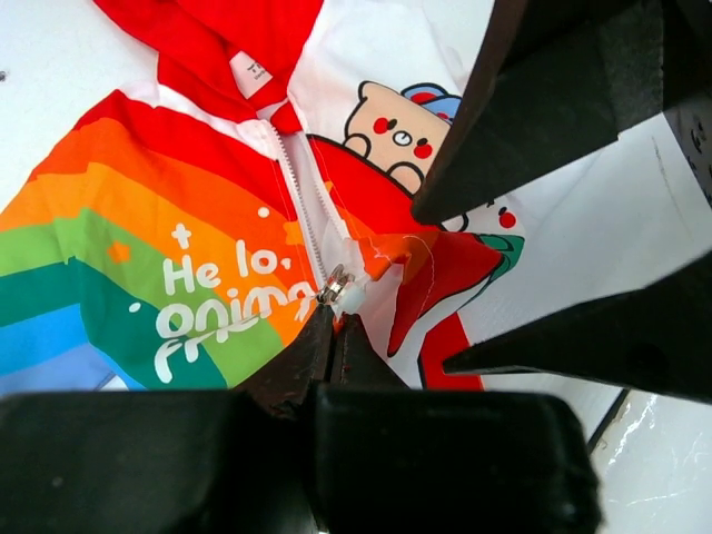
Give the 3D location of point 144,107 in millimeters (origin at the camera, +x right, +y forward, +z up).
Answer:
(-163, 333, 126)

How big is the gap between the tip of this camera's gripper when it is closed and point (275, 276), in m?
0.164

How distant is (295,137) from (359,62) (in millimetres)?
75

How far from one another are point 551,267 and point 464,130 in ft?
0.839

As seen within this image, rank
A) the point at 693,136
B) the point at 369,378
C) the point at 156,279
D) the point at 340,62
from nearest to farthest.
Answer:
the point at 369,378 < the point at 693,136 < the point at 156,279 < the point at 340,62

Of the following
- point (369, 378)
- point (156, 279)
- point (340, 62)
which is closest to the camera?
point (369, 378)

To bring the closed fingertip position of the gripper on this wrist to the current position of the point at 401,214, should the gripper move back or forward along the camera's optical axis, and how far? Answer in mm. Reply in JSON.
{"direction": "forward", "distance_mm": 144}

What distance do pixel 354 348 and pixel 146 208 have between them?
260 millimetres

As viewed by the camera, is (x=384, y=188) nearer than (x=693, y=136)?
No

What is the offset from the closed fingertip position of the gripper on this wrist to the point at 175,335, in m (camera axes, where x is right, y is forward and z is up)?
(-0.108, 0.125, -0.024)

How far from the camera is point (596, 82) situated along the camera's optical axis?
0.105 m

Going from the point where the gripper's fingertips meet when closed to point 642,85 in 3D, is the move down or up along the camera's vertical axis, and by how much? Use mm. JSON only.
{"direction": "up", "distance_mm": 64}

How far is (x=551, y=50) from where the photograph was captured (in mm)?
93

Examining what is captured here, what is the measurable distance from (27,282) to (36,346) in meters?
0.048

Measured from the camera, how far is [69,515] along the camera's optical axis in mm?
29

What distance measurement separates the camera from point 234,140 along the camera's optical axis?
33.8 centimetres

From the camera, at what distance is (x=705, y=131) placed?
0.321ft

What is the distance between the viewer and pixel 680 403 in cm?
31.1

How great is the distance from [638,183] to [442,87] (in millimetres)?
181

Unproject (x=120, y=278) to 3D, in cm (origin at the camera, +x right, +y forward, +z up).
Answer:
(-15.4, 28.4, -0.5)

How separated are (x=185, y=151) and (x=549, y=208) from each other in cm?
28.8

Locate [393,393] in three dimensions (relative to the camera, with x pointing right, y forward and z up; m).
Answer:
(0.003, 0.035, -0.010)

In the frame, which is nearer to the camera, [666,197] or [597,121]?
[597,121]

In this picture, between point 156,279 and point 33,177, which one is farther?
point 33,177

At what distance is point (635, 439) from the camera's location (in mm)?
305

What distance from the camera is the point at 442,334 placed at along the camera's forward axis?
1.055ft

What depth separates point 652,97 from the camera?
0.381 feet
